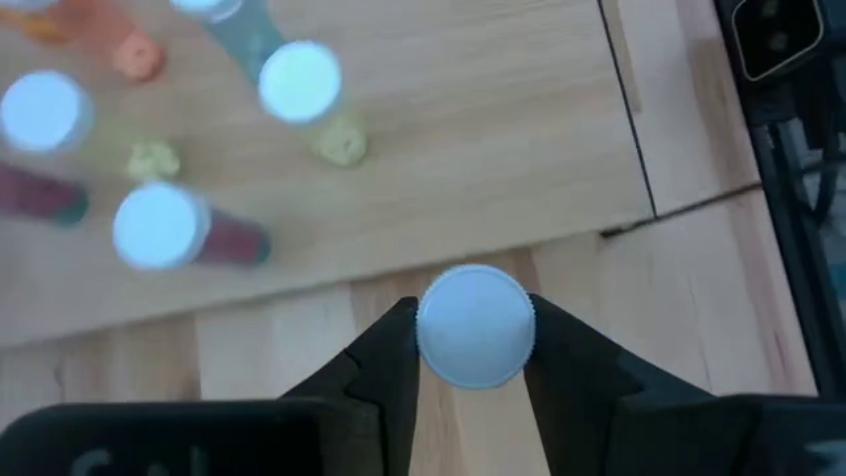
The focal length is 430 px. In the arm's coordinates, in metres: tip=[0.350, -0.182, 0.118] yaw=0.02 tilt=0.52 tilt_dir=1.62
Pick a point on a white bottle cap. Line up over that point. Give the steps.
White bottle cap: at (477, 310)
Spot straight below the gripper: (466, 317)
Error right in the image ≈ 0.001 m
Error up in the image ≈ 0.001 m
Image right, in the arm's axes = (cos(yaw), sin(yaw)) = (cos(0.02), sin(0.02)) = (1.000, 0.020)
Image up, in the arm's axes = (-sin(yaw), cos(yaw)) = (-0.020, 1.000)
Move = error right × image right + error up × image up = 0.001 × (1.000, 0.020) + 0.001 × (-0.020, 1.000) = (0.001, 0.001) m
Target = tip + move = (0.350, -0.182) + (0.001, 0.001) = (0.351, -0.181) m
Distance to move = √(0.001² + 0.001²) = 0.001 m
Lined up before moving (within 0.02 m)? 0.001 < 0.02, so yes
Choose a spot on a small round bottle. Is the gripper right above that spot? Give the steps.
Small round bottle: at (300, 86)
Spot straight below the gripper: (466, 317)
Error right in the image ≈ -0.050 m
Error up in the image ≈ 0.071 m
Image right, in the arm's axes = (cos(yaw), sin(yaw)) = (cos(0.02), sin(0.02)) = (1.000, 0.020)
Image up, in the arm's axes = (-sin(yaw), cos(yaw)) = (-0.020, 1.000)
Move = error right × image right + error up × image up = -0.050 × (1.000, 0.020) + 0.071 × (-0.020, 1.000) = (-0.051, 0.070) m
Target = tip + move = (0.350, -0.182) + (-0.051, 0.070) = (0.299, -0.112) m
Distance to move = √((-0.051)² + 0.070²) = 0.087 m
Lined up (within 0.02 m)? 0.087 ≥ 0.02, so no
